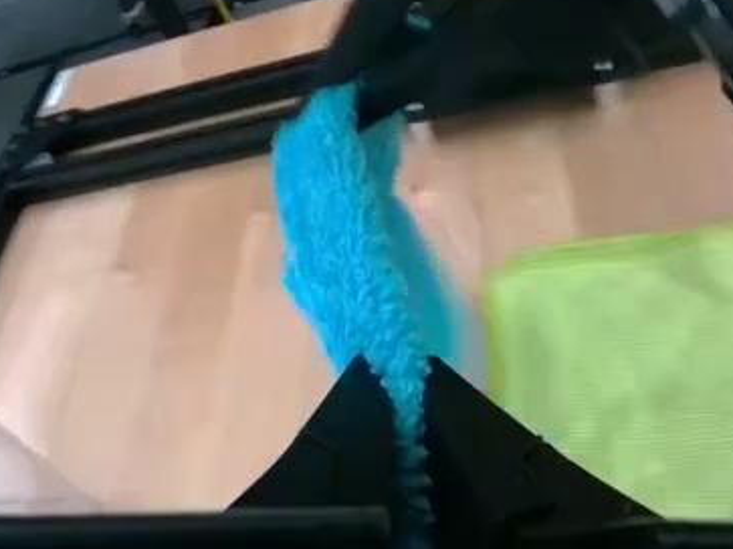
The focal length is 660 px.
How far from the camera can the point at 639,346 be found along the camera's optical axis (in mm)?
286

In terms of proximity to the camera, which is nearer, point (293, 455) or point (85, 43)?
point (293, 455)

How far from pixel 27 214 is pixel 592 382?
0.415m

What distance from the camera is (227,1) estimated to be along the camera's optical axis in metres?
2.372

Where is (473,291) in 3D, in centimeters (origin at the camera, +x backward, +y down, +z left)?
(-32.7, 0.9, -5.3)

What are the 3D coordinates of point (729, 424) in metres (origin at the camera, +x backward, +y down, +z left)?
(-0.256, 0.059, -0.141)

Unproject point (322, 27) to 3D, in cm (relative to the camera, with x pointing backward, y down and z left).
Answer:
(-51.0, -19.4, 3.5)

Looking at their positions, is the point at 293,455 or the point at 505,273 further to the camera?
the point at 505,273

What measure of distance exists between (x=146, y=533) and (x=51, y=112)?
608mm

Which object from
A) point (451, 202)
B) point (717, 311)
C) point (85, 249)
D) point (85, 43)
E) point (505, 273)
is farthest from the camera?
point (85, 43)

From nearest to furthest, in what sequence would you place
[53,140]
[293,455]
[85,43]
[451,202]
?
[293,455], [451,202], [53,140], [85,43]

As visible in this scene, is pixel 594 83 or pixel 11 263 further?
pixel 11 263

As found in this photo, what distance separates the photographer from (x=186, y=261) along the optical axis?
1.318 ft

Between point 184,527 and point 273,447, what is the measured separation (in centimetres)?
28.5

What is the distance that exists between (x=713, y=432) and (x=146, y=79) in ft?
1.605

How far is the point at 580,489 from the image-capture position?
0.063m

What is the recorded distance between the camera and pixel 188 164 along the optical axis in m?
0.451

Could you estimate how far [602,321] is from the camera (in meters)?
0.297

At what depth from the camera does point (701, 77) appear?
0.365 meters

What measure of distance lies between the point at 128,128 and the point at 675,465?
0.421 m

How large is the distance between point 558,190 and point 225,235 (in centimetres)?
19.9

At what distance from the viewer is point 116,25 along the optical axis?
2.521m

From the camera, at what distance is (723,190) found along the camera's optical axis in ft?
1.046
